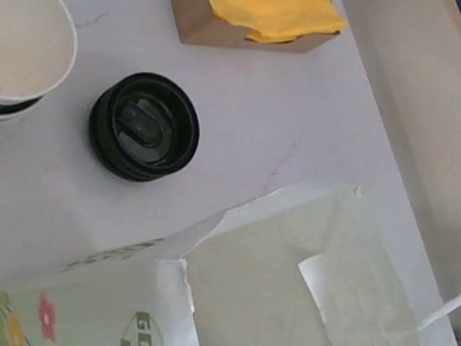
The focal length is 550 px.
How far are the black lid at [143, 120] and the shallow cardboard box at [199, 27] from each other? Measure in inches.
Straight line: 5.2 inches.
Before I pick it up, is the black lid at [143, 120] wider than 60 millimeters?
Yes
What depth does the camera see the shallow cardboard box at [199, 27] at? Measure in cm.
Roughly 55.2 centimeters from the viewpoint.
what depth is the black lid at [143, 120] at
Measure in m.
About 0.473 meters from the camera.
